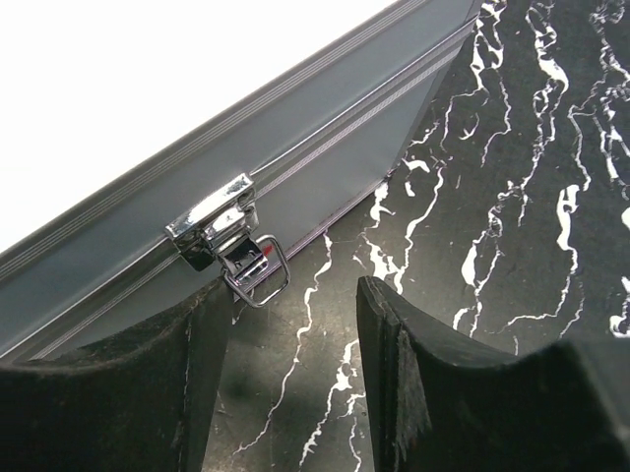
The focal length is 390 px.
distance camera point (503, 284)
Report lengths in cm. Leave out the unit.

24.5

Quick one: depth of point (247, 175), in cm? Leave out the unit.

12.2

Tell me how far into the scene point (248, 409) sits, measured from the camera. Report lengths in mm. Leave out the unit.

212

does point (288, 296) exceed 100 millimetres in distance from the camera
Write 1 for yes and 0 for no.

1

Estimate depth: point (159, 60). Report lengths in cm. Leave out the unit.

8.7

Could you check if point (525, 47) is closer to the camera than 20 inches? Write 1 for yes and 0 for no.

1

